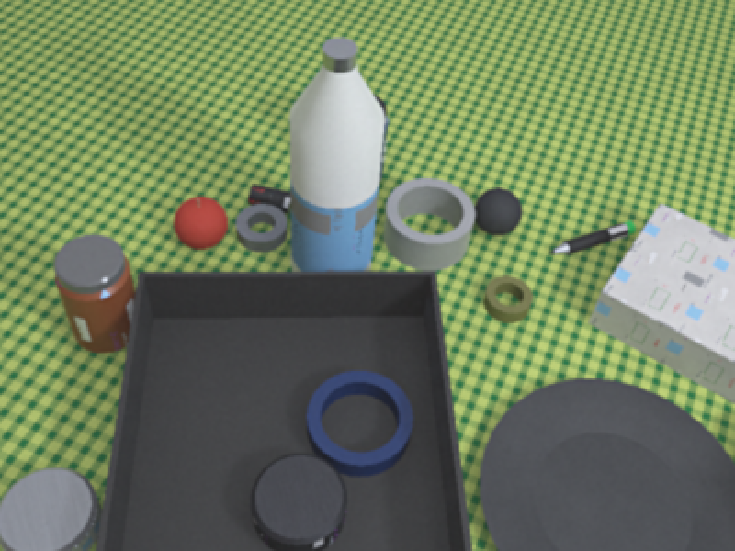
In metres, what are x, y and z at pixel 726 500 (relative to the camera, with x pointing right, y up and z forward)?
(0.336, -0.210, 0.828)

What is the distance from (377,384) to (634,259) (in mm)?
316

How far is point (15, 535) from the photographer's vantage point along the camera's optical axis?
748 millimetres

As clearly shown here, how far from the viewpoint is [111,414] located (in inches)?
33.94

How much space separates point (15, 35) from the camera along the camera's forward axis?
1.217 meters

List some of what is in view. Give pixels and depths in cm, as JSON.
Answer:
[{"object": "bottle", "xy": [335, 166], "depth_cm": 79.2}, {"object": "box", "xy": [721, 314], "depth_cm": 90.6}]

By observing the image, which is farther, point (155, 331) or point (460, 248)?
point (460, 248)

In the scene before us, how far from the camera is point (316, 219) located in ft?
2.800

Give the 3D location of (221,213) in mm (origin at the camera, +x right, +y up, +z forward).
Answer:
(-162, 69, 971)

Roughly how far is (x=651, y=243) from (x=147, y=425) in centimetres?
56.5

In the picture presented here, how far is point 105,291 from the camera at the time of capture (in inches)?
32.70

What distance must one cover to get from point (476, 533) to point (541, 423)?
0.130 m

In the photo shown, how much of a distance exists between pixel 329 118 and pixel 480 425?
341 mm

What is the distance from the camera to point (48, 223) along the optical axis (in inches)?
39.69

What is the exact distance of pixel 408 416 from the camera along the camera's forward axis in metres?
0.849

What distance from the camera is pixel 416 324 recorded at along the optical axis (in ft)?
3.102
